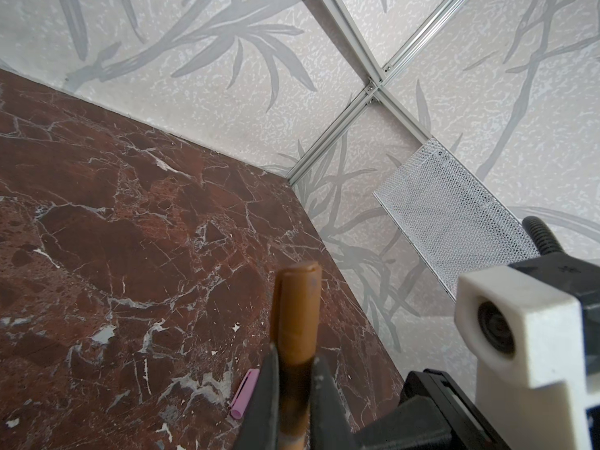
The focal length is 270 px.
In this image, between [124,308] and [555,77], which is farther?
[555,77]

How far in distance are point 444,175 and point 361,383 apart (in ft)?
1.548

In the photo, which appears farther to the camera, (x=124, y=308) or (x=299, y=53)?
(x=299, y=53)

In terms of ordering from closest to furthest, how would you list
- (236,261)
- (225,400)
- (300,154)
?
1. (225,400)
2. (236,261)
3. (300,154)

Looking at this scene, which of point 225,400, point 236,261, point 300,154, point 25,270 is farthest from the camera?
point 300,154

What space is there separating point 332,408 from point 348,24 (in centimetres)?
68.3

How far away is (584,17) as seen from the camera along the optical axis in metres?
0.559

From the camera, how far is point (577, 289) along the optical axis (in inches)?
3.53

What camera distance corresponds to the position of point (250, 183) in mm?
670

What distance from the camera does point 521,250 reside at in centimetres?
55.9

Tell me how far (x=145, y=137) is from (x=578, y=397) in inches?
22.73

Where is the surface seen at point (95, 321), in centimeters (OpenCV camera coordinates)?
(-19.8, 8.7, 26.3)

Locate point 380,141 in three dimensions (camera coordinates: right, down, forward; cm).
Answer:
(23.2, -22.8, 78.1)

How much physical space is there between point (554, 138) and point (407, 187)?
0.299 meters

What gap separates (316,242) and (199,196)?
1.147 feet

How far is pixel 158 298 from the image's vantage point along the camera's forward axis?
0.323m

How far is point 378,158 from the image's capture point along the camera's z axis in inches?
30.78

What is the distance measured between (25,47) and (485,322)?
0.605 meters

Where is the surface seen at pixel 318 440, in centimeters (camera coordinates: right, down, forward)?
(0.4, 4.5, 6.2)

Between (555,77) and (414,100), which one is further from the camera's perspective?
(414,100)

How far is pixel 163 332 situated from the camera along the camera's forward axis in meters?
0.303

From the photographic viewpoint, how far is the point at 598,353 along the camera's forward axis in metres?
0.089

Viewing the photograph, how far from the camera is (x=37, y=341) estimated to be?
225mm
